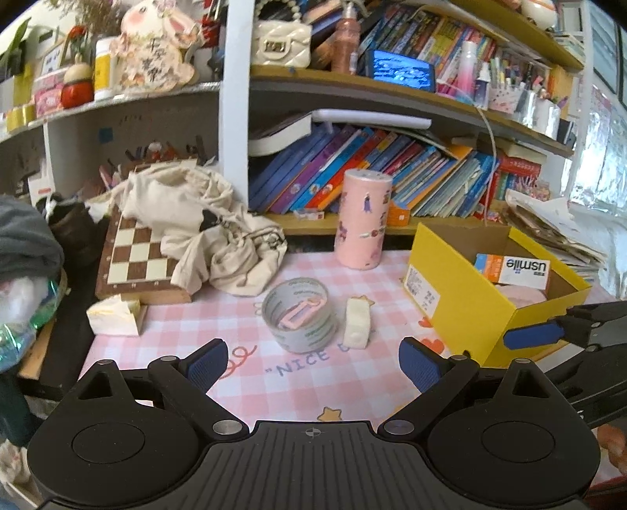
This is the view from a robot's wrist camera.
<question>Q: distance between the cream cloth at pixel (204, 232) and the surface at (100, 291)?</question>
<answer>17.9 cm</answer>
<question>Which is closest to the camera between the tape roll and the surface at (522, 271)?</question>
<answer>the tape roll</answer>
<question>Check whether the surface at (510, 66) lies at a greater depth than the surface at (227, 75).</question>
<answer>yes</answer>
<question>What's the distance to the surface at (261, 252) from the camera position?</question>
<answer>48.6 cm</answer>
